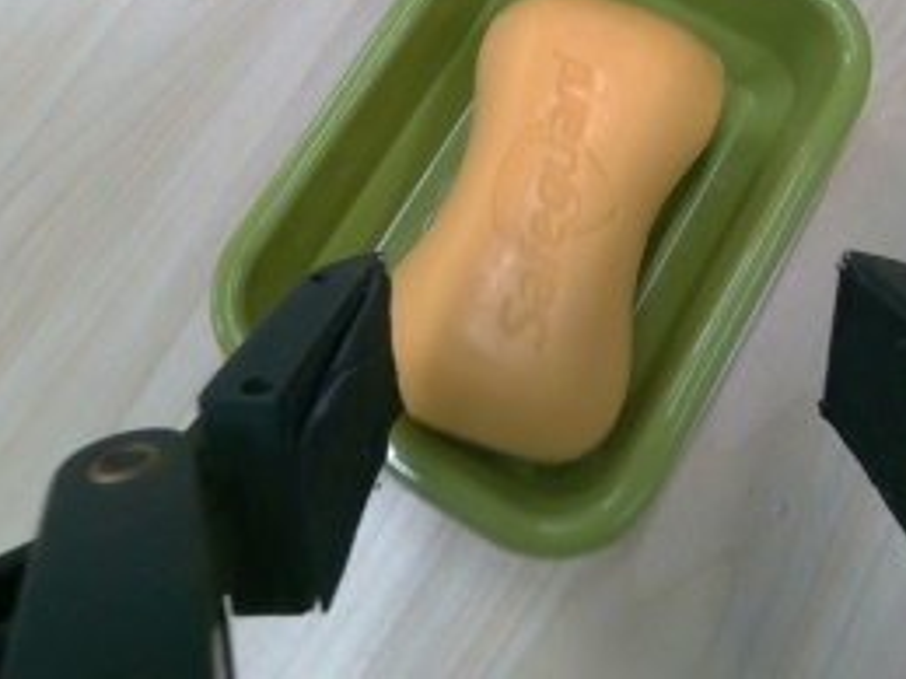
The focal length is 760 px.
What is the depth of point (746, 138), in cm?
17.5
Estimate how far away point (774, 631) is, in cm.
16.4
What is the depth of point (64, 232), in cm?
18.2
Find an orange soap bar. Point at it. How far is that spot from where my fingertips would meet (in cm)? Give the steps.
Where the fingertips would meet: at (603, 309), depth ~ 11.4 cm
Orange soap bar: at (596, 75), depth ~ 14.5 cm
Ahead = object depth - fingertip depth = 14.5 - 11.4 = 3.1 cm
Right of the fingertips ~ 0.1 cm
Down from the fingertips ~ -4.3 cm
Straight-line distance = sqrt(ahead**2 + right**2 + down**2) = sqrt(3.1**2 + 0.1**2 + (-4.3)**2) = 5.3 cm
